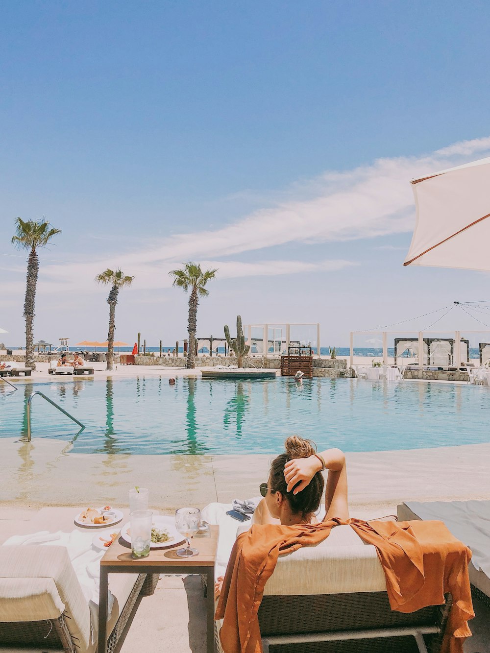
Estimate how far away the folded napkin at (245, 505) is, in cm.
322.7
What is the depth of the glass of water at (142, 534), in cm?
184.1
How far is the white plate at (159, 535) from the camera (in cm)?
205.7
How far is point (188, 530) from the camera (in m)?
2.04
